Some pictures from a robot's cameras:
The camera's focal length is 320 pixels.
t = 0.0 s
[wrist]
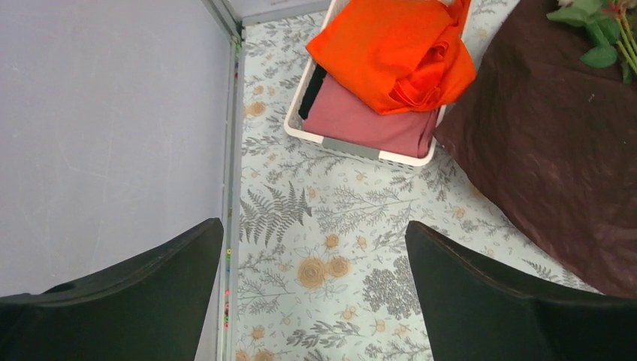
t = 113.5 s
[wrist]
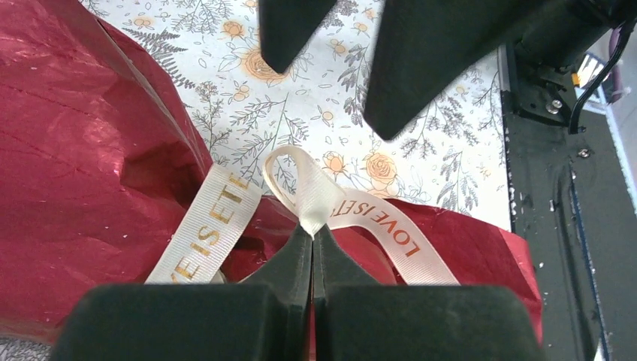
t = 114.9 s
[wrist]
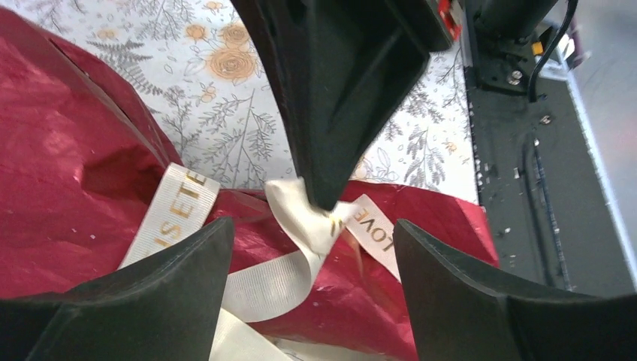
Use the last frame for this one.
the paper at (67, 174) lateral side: left
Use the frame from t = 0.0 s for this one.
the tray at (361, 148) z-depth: 42.8 cm
